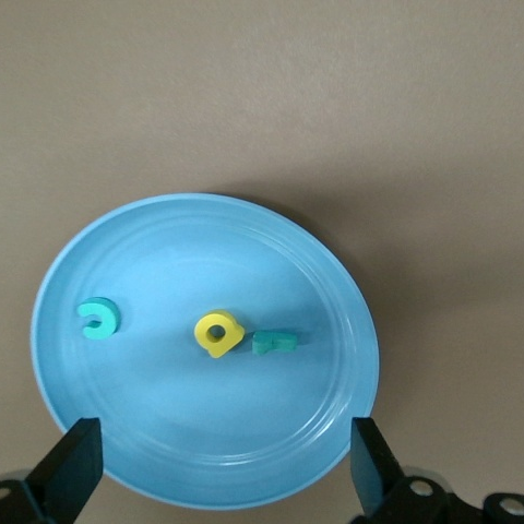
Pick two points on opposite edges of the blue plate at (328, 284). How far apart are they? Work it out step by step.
Actual size: about 19.5 cm
Edges: (83, 230), (329, 470)
Apparent size = sqrt((329 - 83)^2 + (470 - 230)^2) = 344 px
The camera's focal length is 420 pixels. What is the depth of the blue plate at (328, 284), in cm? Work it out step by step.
Depth = focal length * actual size / apparent size = 420 * 19.5 / 344 = 23.8 cm
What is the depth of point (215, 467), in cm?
27.0
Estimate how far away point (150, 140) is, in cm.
23.1
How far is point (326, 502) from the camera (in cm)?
28.7
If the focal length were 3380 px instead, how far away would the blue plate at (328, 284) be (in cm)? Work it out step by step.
Depth = focal length * actual size / apparent size = 3380 * 19.5 / 344 = 191.6 cm
